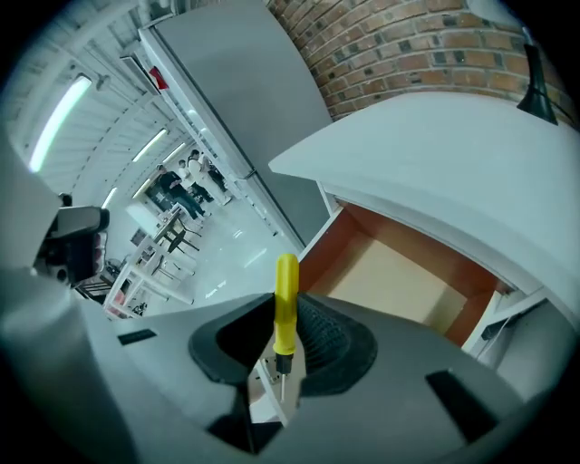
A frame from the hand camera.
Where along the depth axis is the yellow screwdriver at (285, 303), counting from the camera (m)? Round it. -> About 0.11 m.
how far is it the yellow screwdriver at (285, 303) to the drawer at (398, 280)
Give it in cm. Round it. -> ~25 cm
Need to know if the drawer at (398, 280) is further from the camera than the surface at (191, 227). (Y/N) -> N
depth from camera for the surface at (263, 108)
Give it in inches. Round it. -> Looks like 17 in.
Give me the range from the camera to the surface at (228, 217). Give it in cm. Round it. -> About 230 cm from the camera.
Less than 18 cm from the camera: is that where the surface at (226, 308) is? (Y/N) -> Y
